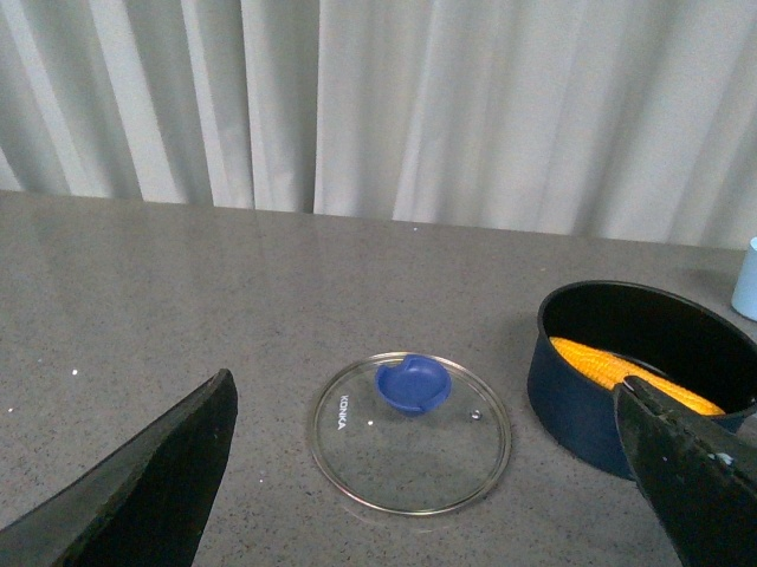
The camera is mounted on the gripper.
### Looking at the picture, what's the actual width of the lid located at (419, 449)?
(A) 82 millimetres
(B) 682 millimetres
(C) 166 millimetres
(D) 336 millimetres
C

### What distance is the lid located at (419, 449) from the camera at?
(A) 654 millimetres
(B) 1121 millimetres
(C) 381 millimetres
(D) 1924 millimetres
C

